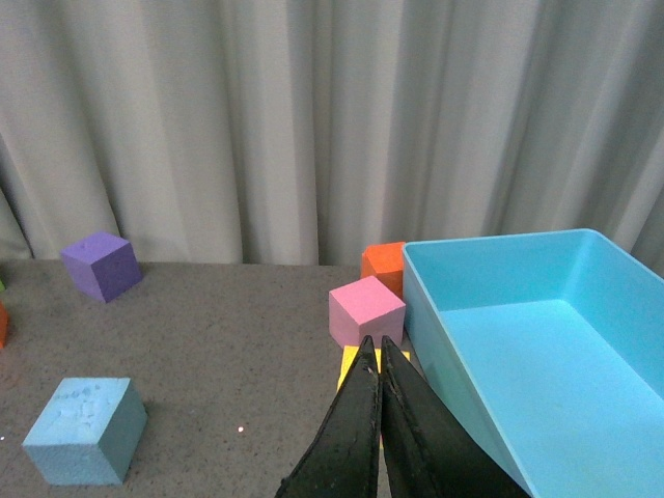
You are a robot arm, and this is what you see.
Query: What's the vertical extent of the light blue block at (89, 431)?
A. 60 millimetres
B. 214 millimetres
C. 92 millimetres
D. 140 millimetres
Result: A
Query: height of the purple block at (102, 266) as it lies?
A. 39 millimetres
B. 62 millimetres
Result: B
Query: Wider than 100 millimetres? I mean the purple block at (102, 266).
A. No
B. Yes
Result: A
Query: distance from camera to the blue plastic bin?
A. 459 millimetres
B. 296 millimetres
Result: A
